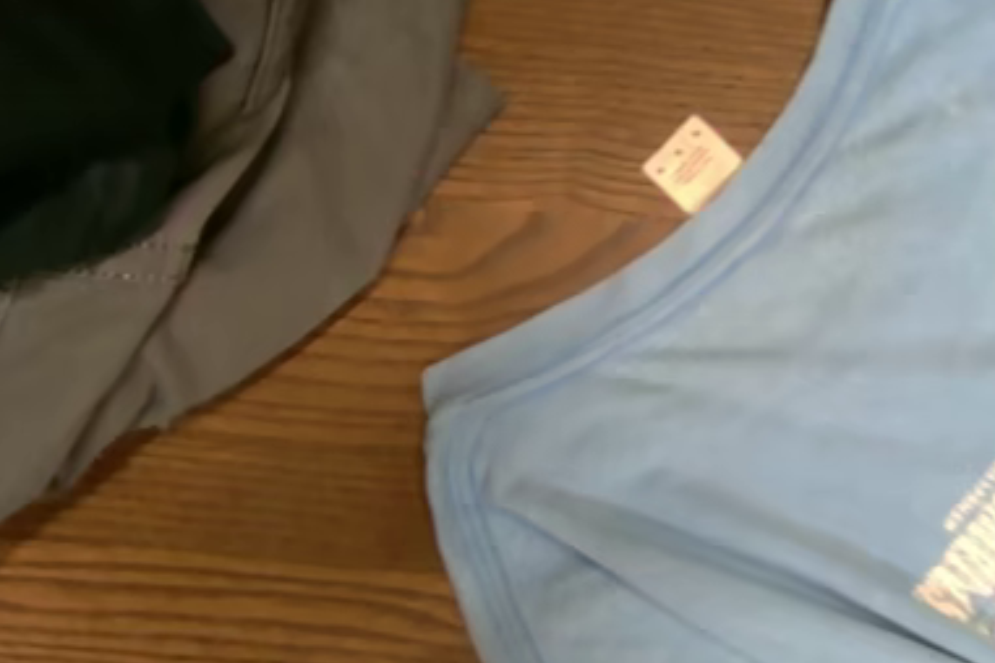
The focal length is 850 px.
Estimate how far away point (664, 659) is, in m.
0.279
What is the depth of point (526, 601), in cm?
27.7
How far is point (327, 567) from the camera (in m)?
0.275
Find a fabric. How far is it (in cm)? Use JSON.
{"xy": [972, 445], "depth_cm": 28.4}
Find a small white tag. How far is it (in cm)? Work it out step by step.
Location: (695, 165)
Edge pixels: (665, 192), (720, 137)
Size in pixels = sqrt((720 - 665)^2 + (192 - 137)^2) = 78 px
True size ≈ 2.7 cm
Depth = focal length * true size / size in pixels = 850 * 2.7 / 78 = 29.4 cm
